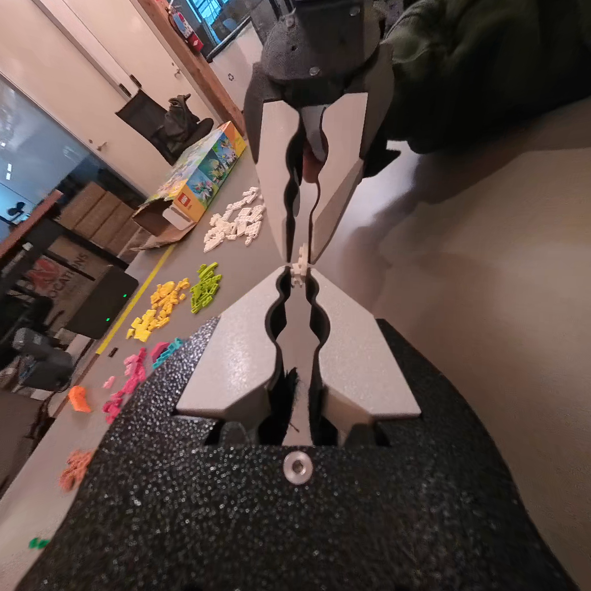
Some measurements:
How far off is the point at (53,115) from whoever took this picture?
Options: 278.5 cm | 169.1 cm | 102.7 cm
278.5 cm
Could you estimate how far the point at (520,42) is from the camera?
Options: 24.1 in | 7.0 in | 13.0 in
7.0 in
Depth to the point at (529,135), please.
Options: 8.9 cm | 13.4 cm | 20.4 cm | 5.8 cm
20.4 cm
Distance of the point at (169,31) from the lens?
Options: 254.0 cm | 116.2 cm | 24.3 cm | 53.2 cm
254.0 cm
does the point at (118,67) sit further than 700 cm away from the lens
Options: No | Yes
No
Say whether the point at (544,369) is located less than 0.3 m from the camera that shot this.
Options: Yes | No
Yes
